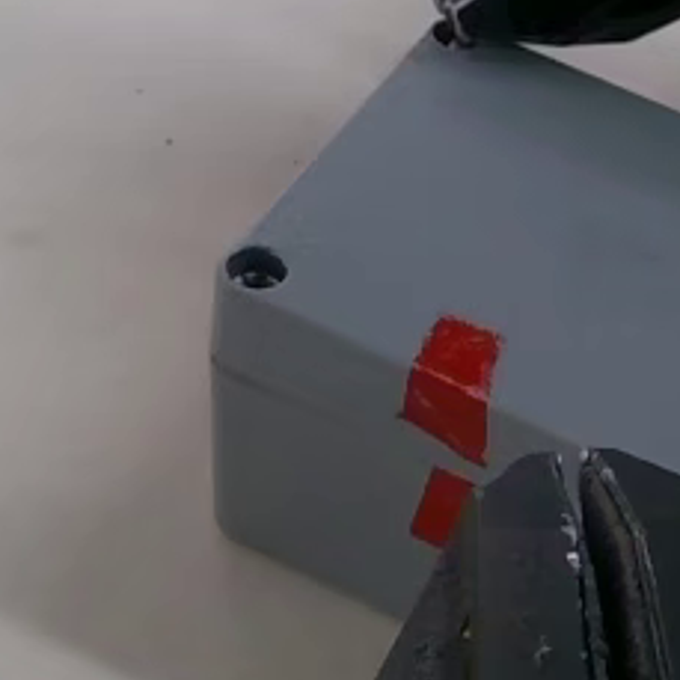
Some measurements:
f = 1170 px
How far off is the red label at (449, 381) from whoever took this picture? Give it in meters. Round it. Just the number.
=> 0.14
